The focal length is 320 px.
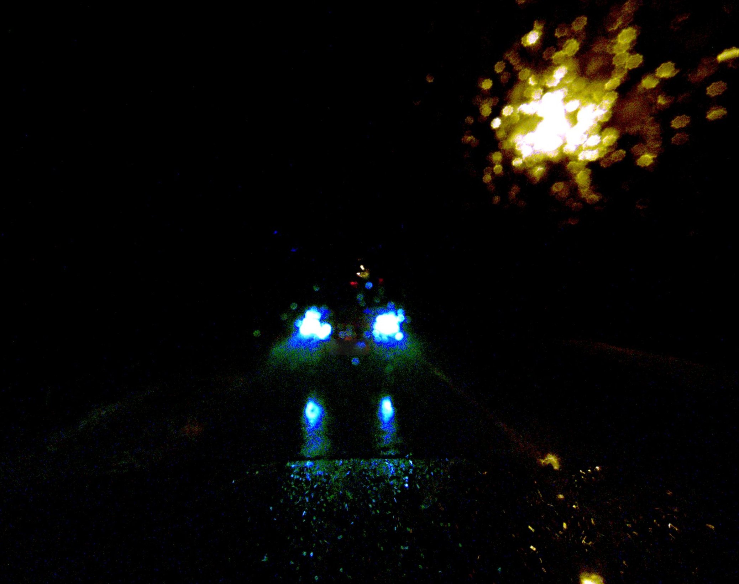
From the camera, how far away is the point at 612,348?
899cm

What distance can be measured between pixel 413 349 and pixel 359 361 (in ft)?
10.7

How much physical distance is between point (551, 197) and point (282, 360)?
10.9 meters

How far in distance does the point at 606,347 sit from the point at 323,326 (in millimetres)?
7639

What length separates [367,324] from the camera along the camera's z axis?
622 centimetres

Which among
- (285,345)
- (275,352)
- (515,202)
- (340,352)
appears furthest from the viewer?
(515,202)

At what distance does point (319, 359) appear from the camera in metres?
5.89

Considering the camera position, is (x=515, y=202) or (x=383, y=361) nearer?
(x=383, y=361)

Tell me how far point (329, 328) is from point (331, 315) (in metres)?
0.77

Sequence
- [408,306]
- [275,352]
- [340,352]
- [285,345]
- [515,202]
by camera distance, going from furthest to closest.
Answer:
[408,306], [515,202], [285,345], [275,352], [340,352]

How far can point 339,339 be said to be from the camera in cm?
591

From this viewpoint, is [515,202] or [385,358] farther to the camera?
[515,202]

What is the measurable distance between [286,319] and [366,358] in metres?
12.4

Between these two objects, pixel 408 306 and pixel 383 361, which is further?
pixel 408 306

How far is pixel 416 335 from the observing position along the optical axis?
11.3 metres

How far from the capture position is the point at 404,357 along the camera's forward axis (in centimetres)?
774

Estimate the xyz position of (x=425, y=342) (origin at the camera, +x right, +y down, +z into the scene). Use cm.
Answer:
(170, 153, 998)

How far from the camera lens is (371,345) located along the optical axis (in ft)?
19.2

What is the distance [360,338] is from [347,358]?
431mm

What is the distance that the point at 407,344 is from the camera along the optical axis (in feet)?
31.6

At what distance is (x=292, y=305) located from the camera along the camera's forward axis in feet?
93.4

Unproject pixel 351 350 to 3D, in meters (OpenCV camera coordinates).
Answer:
(-0.33, 1.06, 5.85)

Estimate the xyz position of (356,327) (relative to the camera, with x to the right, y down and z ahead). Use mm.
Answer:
(-239, 663, 6020)
